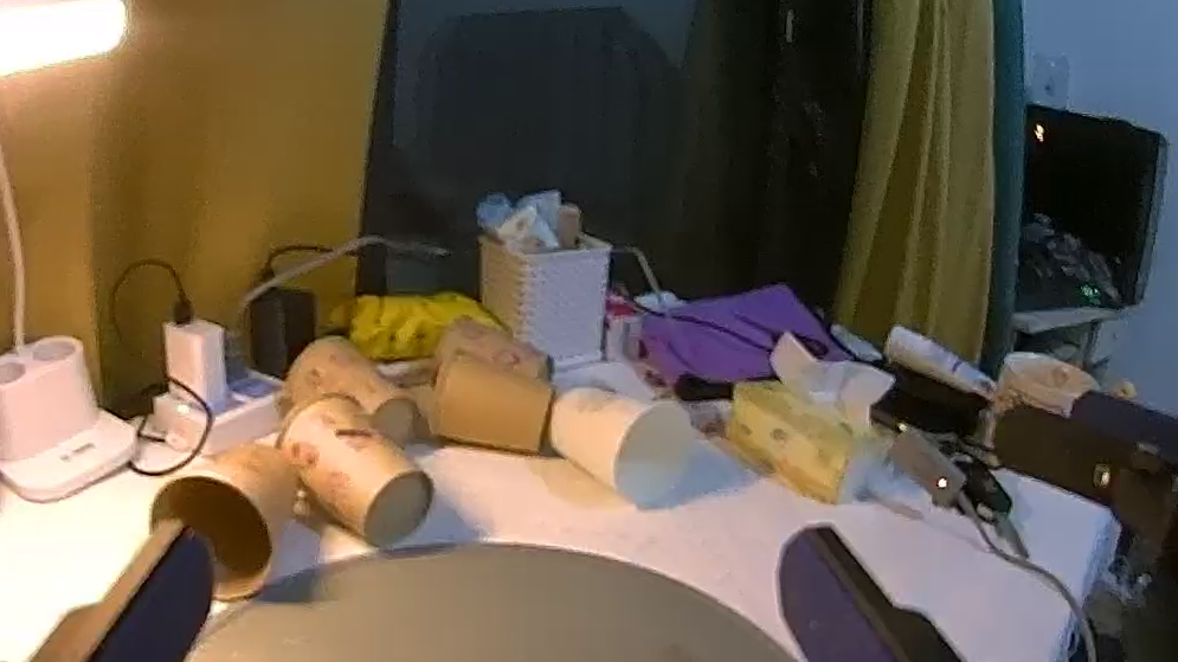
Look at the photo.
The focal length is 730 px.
To push the white cup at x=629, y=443 toward the desk lamp, which side of the white cup does my hand go on, right or left, from the camera's view?
=> right
Moving sideways, through which edge could the desk lamp leave the frame only after the longer trip: right or left?
=> right
After flipping this image so top swaps with bottom, is the tissue box at x=813, y=448 on the left or right?
=> right
